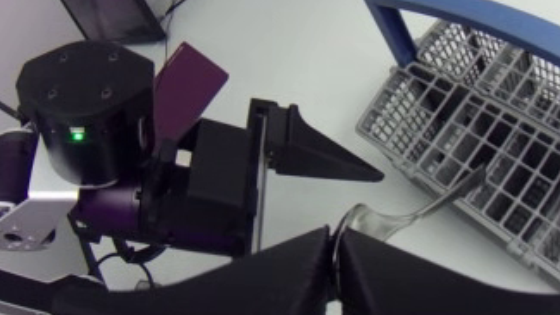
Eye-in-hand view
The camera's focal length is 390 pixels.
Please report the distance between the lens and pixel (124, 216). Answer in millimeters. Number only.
213
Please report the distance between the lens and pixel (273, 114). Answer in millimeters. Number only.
261
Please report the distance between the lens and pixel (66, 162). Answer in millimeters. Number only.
173
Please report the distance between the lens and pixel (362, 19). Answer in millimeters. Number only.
521
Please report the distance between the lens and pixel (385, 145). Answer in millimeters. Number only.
280
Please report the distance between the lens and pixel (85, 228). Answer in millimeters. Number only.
227
